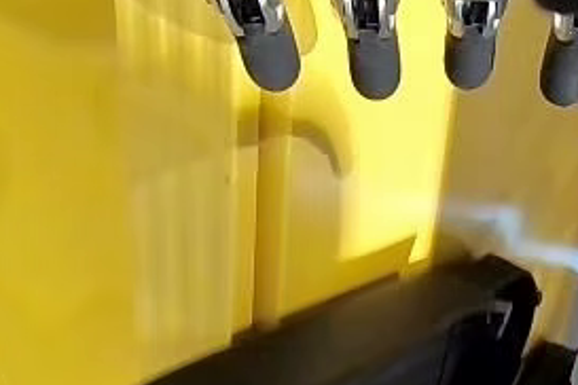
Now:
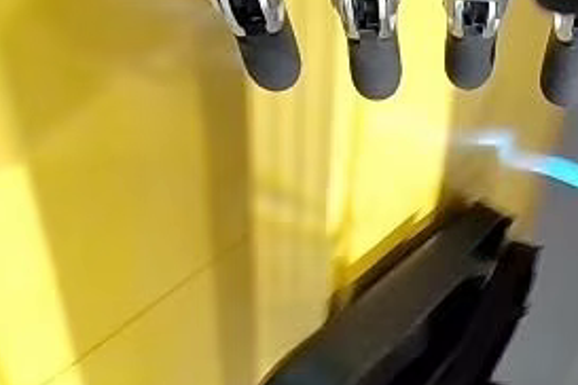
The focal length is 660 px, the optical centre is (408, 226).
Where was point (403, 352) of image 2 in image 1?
out of view
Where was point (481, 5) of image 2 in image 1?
on the gripper
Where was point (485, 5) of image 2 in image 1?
on the gripper
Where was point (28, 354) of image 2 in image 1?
out of view
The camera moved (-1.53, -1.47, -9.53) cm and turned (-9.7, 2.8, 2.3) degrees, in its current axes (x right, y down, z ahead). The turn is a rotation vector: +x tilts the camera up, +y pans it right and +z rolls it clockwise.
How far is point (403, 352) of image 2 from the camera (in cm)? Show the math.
In image 1: out of view, so can't triangulate
Depth ≈ 35.1 cm
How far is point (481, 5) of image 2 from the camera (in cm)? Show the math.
In image 1: it moves with the camera, so can't triangulate
Depth ≈ 14.9 cm
